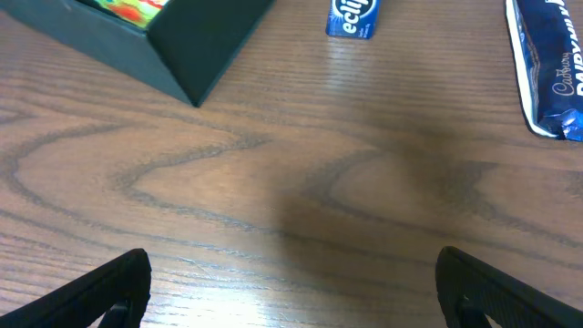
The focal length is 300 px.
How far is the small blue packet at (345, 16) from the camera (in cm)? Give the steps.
Physical size ≈ 3.5 cm
Edge pixels: (329, 15), (375, 19)
Apparent size = √((375 - 329)² + (19 - 15)²) = 46 px
Depth = focal length × physical size / apparent size = 300 × 3.5 / 46 = 22.8 cm
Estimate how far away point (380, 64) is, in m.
0.23
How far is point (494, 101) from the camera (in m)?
0.21
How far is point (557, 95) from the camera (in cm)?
19.0
